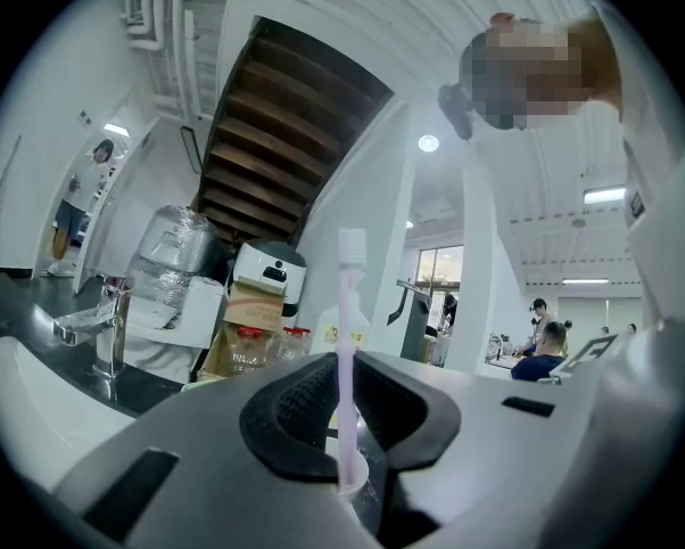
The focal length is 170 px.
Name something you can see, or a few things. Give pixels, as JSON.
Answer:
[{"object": "pale pink toothbrush", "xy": [349, 362]}]

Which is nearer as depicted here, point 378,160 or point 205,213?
point 378,160

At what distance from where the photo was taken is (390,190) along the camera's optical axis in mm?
903

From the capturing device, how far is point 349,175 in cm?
161.7

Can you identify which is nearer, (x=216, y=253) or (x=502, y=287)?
(x=216, y=253)

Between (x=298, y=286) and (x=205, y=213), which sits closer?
(x=298, y=286)

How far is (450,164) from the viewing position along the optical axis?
3290 mm

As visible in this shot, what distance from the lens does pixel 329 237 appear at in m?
1.52

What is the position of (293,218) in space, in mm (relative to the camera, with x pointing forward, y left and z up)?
(2104, 637, 724)

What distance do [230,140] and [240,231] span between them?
44.04 inches

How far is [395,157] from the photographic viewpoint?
38.31 inches

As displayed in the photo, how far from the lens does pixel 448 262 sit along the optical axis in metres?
5.78

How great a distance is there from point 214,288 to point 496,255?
195.7 centimetres

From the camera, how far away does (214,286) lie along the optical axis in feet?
2.50

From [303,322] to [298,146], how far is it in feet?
5.59

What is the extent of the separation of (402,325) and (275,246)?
42.56 inches

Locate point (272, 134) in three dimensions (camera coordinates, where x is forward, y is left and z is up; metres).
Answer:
(1.328, 0.684, 1.350)

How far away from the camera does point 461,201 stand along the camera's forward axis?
4246 mm
